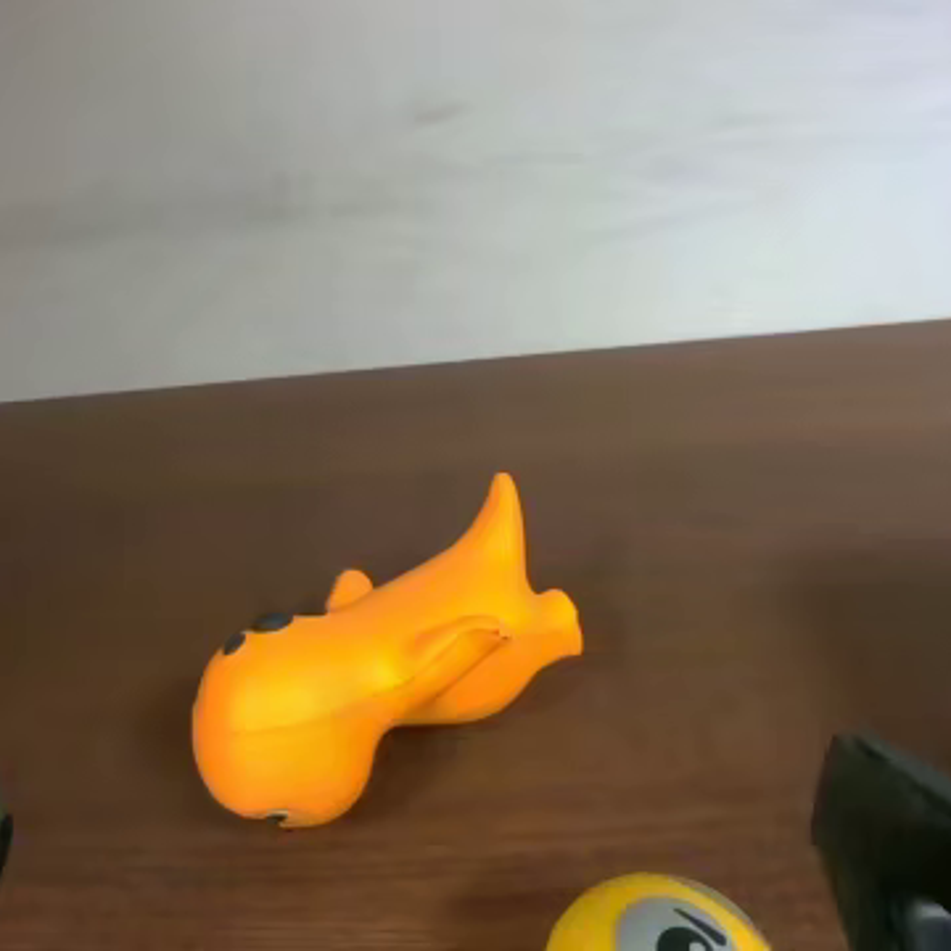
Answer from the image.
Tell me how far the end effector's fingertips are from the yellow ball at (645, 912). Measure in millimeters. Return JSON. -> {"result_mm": 130}
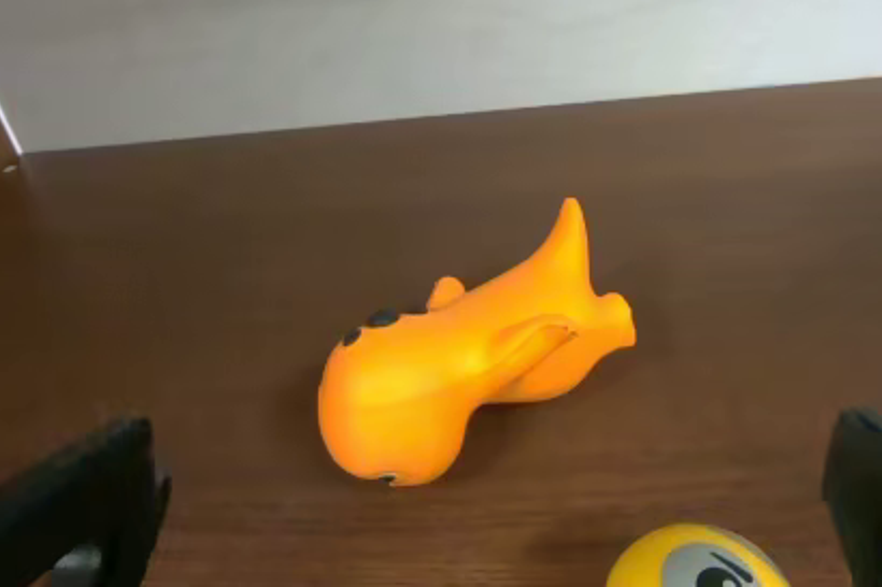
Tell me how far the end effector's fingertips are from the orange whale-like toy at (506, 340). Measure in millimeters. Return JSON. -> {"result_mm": 188}
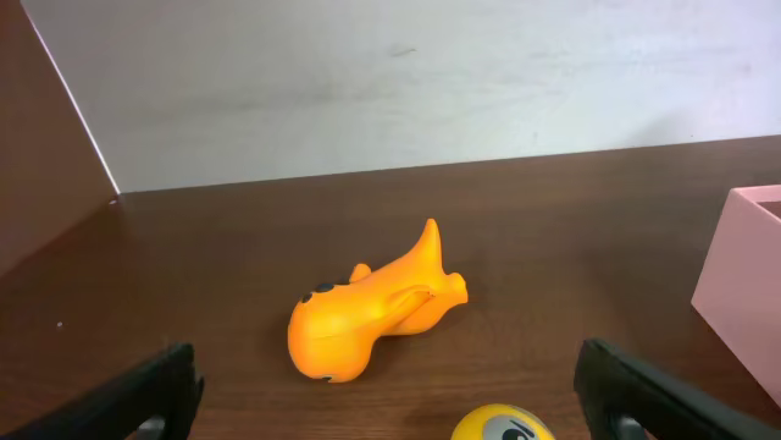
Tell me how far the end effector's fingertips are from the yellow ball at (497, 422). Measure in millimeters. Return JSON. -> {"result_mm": 130}
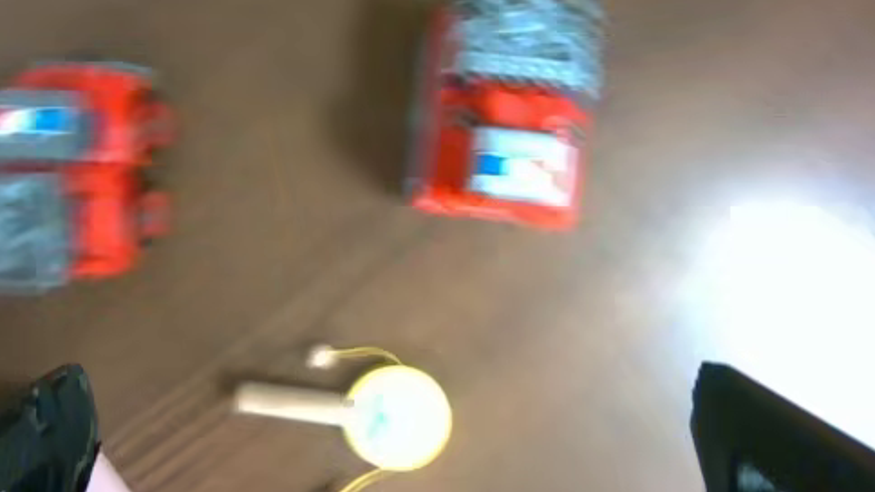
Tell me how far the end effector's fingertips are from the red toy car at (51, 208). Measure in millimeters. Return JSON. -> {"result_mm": 185}
